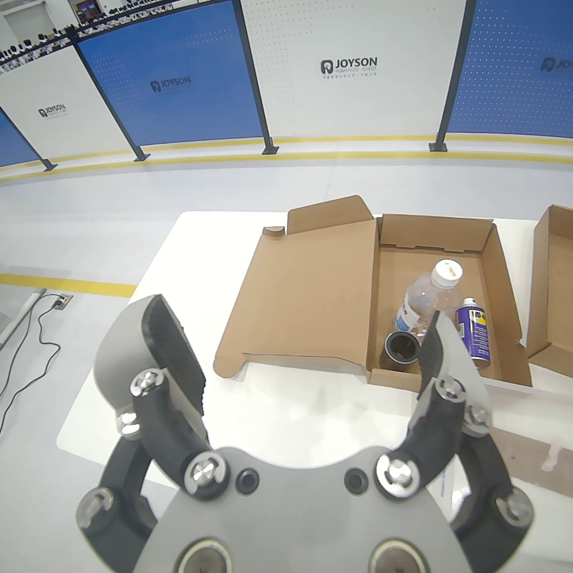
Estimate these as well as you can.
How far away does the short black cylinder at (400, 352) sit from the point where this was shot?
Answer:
37.9 cm
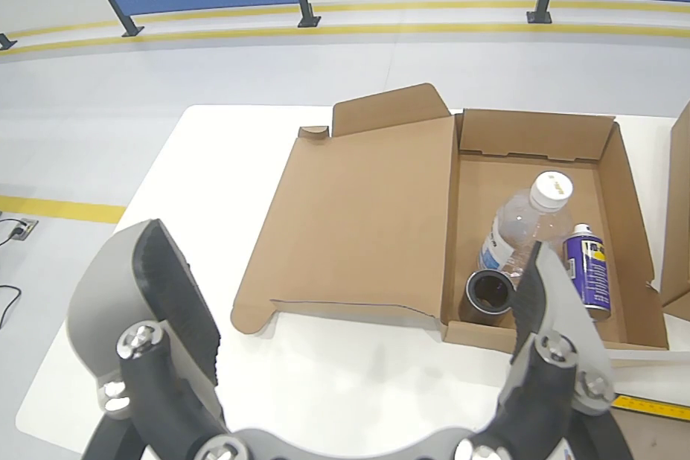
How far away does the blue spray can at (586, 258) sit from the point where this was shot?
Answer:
39.9 cm
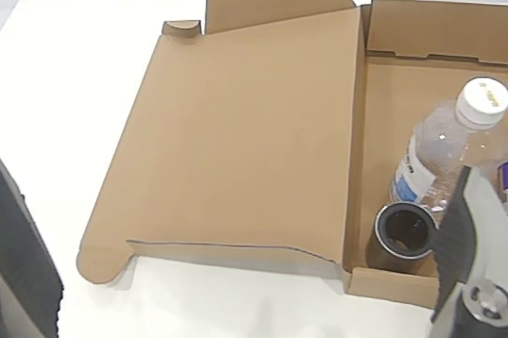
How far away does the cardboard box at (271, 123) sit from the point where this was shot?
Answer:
47.2 cm
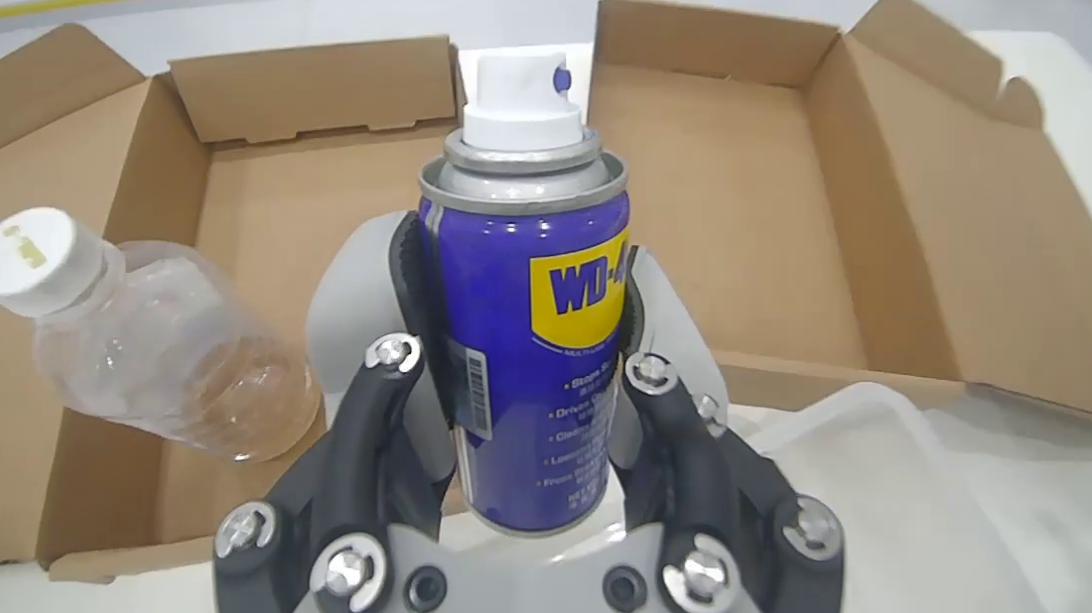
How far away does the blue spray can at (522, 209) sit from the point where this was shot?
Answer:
9.3 cm
